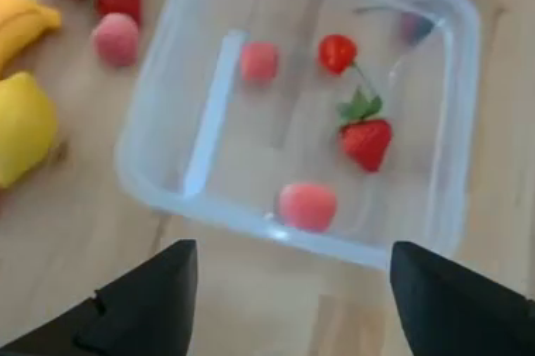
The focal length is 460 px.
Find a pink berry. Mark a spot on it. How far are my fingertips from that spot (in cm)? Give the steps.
Where the fingertips would meet: at (296, 259), depth ≈ 11.0 cm
Pink berry: at (309, 203), depth ≈ 25.7 cm
Forward = object depth - fingertip depth = 25.7 - 11.0 = 14.7 cm
Right of the fingertips ≈ 2.1 cm
Down from the fingertips ≈ -0.6 cm
Distance = √(forward² + right² + down²) = √(14.7² + 2.1² + (-0.6)²) = 14.9 cm
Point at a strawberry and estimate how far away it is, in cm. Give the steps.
Location: (365, 132)
Edges: (366, 97), (366, 170)
Size in pixels = 170 - 97 = 73 px
Physical size ≈ 4.5 cm
Distance from the camera = focal length · physical size / size in pixels = 460 · 4.5 / 73 = 28.4 cm
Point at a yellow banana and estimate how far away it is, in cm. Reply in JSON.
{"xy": [4, 20], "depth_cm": 26.0}
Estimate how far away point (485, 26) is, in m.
0.346
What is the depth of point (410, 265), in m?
0.095
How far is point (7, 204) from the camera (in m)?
0.259
